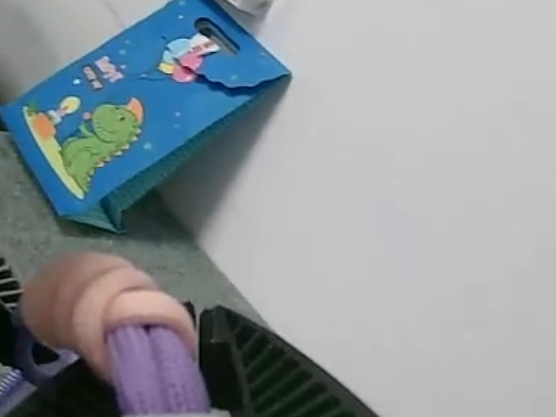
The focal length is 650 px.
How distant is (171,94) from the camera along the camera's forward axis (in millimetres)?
677

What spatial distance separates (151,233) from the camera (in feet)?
2.194

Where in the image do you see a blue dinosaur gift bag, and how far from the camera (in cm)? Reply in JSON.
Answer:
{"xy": [142, 104], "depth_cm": 67.8}

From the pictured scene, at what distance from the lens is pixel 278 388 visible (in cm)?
10.2

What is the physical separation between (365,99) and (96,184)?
10.74 inches

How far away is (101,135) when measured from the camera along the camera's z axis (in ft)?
2.185

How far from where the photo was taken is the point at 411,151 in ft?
1.878

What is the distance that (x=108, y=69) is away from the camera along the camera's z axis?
71.5 cm

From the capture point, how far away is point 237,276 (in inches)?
27.21

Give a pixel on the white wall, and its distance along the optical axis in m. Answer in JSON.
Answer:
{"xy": [463, 134], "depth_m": 0.544}

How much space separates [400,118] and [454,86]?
0.055 m

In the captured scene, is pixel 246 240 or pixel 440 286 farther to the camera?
pixel 246 240

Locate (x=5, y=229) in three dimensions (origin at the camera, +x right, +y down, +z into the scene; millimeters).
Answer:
(-238, 18, 557)

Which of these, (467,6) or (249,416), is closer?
(249,416)

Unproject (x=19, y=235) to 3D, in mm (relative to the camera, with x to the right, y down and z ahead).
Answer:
(-226, 23, 558)

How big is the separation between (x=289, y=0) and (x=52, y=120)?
285 mm

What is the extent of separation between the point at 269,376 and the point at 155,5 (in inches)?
30.67

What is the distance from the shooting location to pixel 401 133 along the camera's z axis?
1.902ft

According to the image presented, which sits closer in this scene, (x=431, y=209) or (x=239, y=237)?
(x=431, y=209)
